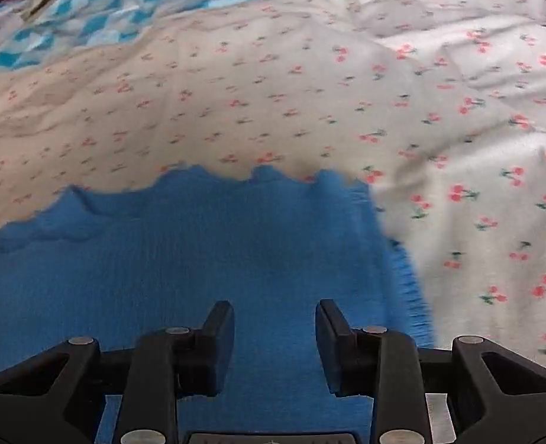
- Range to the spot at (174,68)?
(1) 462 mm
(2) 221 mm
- (1) 462 mm
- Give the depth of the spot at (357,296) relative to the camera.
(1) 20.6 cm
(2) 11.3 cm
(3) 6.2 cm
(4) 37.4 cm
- (1) 20.6 cm
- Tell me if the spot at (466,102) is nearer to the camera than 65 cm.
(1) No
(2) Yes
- (2) Yes
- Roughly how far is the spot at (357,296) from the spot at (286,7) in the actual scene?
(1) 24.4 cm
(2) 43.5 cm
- (2) 43.5 cm
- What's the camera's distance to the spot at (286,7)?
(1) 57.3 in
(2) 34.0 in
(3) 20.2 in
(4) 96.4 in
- (3) 20.2 in
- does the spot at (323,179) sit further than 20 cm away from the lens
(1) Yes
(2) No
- (1) Yes
